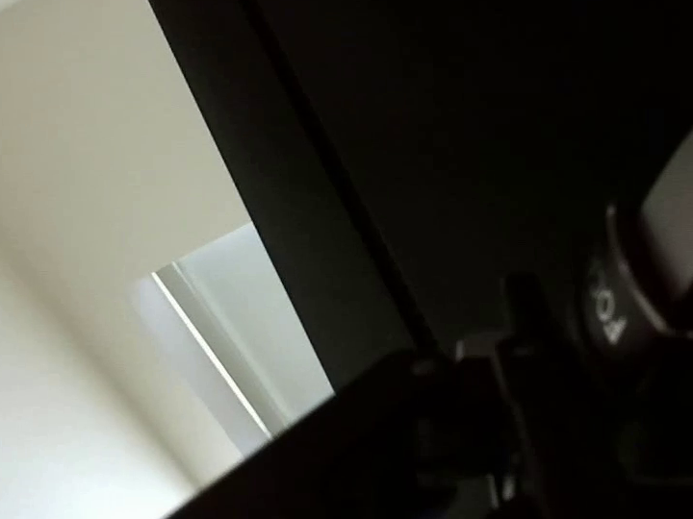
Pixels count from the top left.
Input: Relative to the camera, is the spot at (2, 152) nearer than the spot at (230, 395)? True or false?
Output: true
Input: Would you say the spot at (446, 246) lies more than 10 centimetres from where the camera is? True or false?
Output: true
Input: Compute the depth of the spot at (435, 89) in camera coordinates. Reply in plain English.
Output: 28 centimetres or so.
Input: Find the depth of the spot at (262, 371). Reply in plain English.
Output: The spot at (262, 371) sits about 356 centimetres away.
Input: Which is at less depth: the spot at (67, 151) or the spot at (109, 390)? Reply in plain English.
Output: Should be the spot at (67, 151).
